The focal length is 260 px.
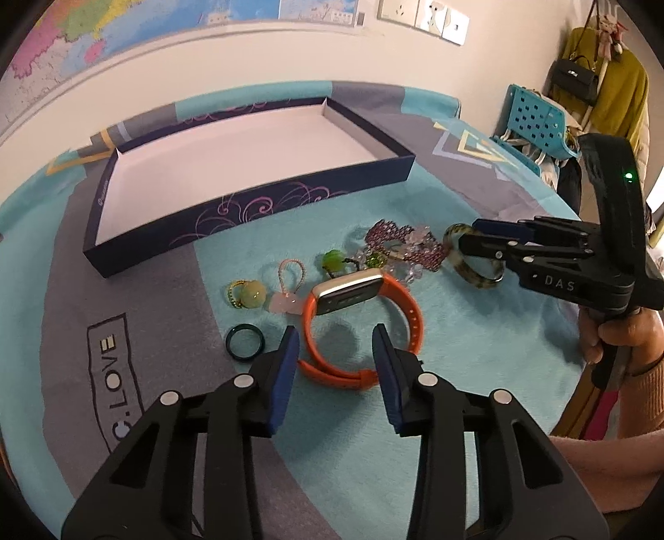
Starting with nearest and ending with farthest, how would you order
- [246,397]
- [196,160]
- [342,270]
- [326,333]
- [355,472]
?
1. [246,397]
2. [355,472]
3. [326,333]
4. [342,270]
5. [196,160]

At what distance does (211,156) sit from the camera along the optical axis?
9.22 inches

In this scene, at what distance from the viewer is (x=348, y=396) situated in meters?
0.120

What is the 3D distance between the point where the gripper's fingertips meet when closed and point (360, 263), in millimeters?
52

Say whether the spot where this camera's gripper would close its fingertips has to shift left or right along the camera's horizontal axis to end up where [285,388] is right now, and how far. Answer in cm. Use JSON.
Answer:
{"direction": "left", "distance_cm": 1.7}

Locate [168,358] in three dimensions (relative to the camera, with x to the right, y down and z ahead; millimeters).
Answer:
(-94, 52, 116)

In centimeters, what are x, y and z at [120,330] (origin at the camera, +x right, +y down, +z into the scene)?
(-13.7, 4.1, 11.8)

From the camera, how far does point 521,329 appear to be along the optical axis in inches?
6.05

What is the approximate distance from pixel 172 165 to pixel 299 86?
241mm

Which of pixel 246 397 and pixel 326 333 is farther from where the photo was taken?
pixel 326 333

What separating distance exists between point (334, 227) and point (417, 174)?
13.6cm

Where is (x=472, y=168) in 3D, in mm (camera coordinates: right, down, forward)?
(194, -139, 299)

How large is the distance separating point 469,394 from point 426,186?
224 mm

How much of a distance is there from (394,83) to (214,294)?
51.0 centimetres

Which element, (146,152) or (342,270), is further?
(146,152)

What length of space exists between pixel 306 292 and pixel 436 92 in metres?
0.589

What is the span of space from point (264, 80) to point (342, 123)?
0.155m

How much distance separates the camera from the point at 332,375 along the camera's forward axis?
0.114 meters

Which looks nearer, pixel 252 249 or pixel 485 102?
pixel 252 249

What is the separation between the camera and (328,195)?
0.681 ft

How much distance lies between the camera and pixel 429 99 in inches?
17.79

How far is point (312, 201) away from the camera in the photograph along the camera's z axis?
0.204m

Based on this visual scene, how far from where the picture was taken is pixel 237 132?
26.9 centimetres

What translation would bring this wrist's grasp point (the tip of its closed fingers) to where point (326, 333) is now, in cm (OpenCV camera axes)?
(-0.4, 0.3, 1.0)

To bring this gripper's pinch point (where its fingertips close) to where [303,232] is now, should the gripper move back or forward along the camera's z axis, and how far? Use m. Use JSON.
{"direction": "forward", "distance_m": 0.055}

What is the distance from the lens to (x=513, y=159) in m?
0.365

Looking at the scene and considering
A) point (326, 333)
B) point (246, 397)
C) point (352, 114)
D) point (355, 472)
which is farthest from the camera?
point (352, 114)
